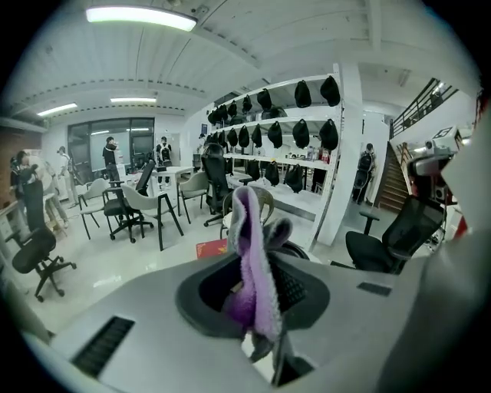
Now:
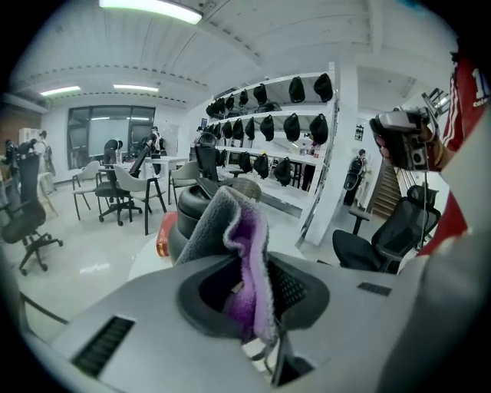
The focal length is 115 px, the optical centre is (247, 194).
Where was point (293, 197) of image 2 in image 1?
[306, 203]
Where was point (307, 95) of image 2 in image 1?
[312, 99]
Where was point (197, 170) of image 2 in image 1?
[206, 180]
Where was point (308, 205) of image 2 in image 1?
[321, 210]
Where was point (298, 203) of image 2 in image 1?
[311, 209]
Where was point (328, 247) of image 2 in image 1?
[341, 247]
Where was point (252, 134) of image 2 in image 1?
[259, 141]
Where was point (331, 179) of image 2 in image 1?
[340, 180]
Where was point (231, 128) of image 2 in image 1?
[236, 136]
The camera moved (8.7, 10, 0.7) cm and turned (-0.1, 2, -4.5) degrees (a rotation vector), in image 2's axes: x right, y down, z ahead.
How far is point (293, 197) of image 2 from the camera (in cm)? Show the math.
Match in image 1: (306, 203)
Lens distortion: small
Without the rotation = (306, 203) rotated by (0.1, -2, 4.5) degrees = (300, 207)
Shift in y = 207 - 197 = 10 px
Pixels from centre = 207 - 194 = 13 px
Depth = (focal length * move down - pixels from centre * move ahead) / shift = (115 * 10 - 13 * 0.7) / 10 = (1150 - 9.1) / 10 = 1140.9 / 10 = 114.1 cm
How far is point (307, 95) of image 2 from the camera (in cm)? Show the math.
Match in image 1: (312, 99)
Lens distortion: too large to triangulate
Estimated depth: about 109.8 cm
